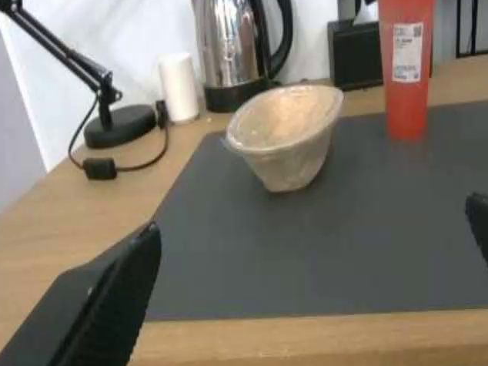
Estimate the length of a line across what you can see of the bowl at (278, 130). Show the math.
Real size ~ 13.4 cm
Endpoints: (233, 116), (328, 147)
Apparent size = sqrt((328 - 233)**2 + (147 - 116)**2) = 100 px
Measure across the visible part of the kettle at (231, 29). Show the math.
Real size ~ 20.3 cm
Endpoints: (196, 32), (292, 24)
Apparent size = sqrt((292 - 196)**2 + (32 - 24)**2) = 96 px
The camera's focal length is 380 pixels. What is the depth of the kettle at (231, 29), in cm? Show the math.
Distance from the camera = focal length * real size / apparent size = 380 * 20.3 / 96 = 80.4 cm
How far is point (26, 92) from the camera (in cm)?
100.3
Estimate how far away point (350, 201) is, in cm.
44.5
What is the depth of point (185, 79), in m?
0.755
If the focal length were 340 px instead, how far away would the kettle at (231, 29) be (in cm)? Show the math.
Distance from the camera = focal length * real size / apparent size = 340 * 20.3 / 96 = 71.9 cm
